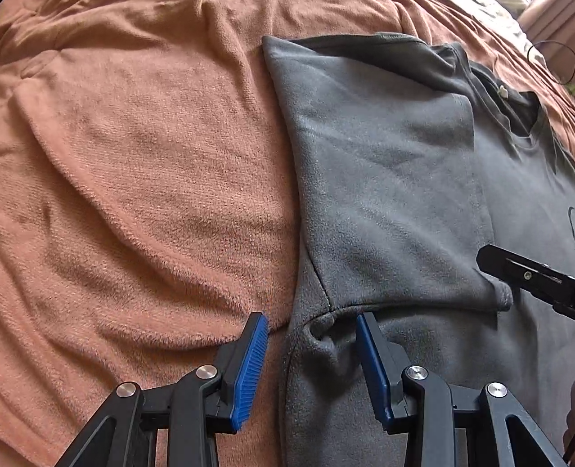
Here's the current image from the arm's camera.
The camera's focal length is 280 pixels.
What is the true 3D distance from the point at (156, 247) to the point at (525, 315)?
Around 25.2 centimetres.
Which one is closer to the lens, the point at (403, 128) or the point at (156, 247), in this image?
The point at (156, 247).
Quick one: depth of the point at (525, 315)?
Around 14.9 centimetres.
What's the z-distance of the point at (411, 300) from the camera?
Around 12.9 centimetres.
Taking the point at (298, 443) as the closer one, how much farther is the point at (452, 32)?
Around 15.2 centimetres.
